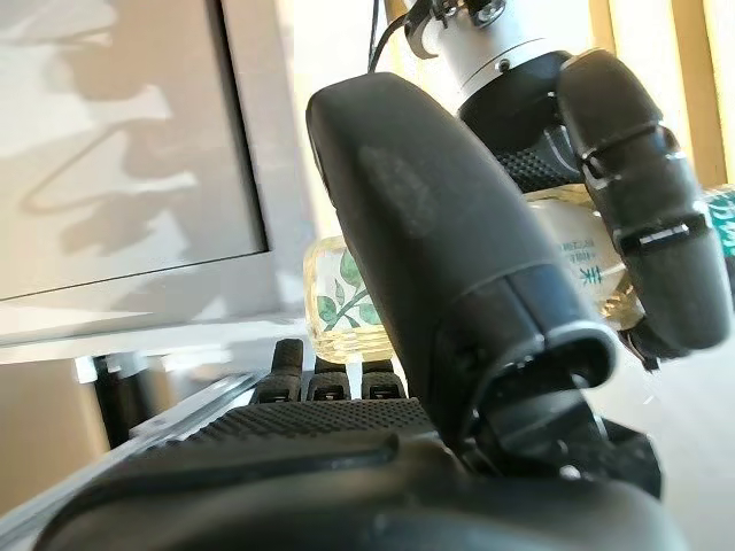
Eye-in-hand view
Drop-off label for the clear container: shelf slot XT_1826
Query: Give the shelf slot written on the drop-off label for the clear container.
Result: XT_1826
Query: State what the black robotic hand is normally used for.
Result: It is used for gripping and holding objects.
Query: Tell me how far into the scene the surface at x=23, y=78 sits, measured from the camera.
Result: 0.35 meters.
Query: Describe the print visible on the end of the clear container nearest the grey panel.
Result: green leaves on a stem
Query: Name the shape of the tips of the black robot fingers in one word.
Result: rounded
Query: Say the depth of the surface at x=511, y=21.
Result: 0.17 meters.
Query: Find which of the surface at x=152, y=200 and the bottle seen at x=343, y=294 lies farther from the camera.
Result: The surface at x=152, y=200.
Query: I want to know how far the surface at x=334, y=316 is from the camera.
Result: 0.15 meters.
